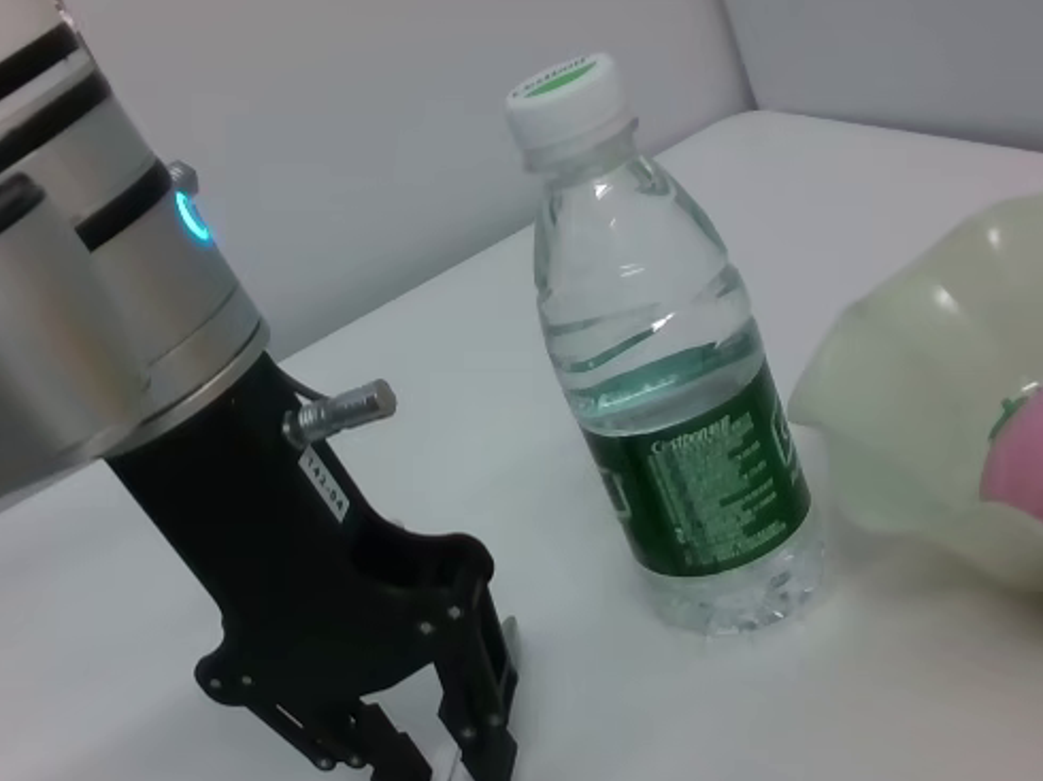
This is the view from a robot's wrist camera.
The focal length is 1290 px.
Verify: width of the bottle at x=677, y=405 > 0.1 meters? no
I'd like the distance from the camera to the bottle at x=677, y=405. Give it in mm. Approximately 364 millimeters.
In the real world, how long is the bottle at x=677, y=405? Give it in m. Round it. About 0.18 meters, I think.
